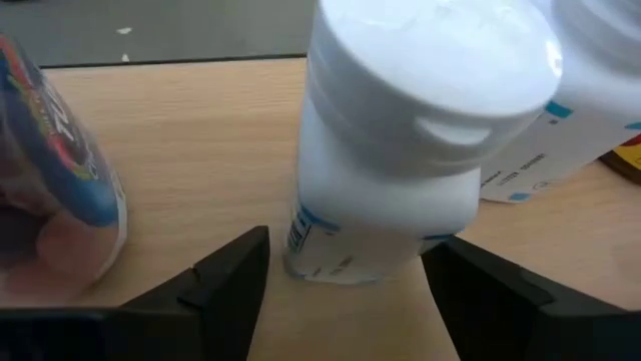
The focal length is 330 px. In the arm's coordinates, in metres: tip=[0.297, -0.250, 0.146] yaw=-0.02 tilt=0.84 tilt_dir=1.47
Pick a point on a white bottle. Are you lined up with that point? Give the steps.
White bottle: pixel (411, 140)
Spot straight below the gripper: (349, 237)
Offset right in the picture ≈ -0.003 m
Offset up in the picture ≈ -0.006 m (as if seen from straight overhead; perspective puts the point's pixel above the landing spot)
Picture right, in the arm's axes = (cos(yaw), sin(yaw)) = (cos(-0.02), sin(-0.02)) = (1.000, -0.020)
Picture up, in the arm's axes = (-sin(yaw), cos(yaw)) = (0.020, 1.000)
Move = offset right × picture right + offset up × picture up = -0.003 × (1.000, -0.020) + (-0.006) × (0.020, 1.000) = (-0.003, -0.006) m
Goal = tip + move = (0.297, -0.250) + (-0.003, -0.006) = (0.294, -0.256) m
Distance to move = √((-0.003)² + (-0.006)²) = 0.007 m
Lined up (within 0.02 m)? 0.007 < 0.02, so yes
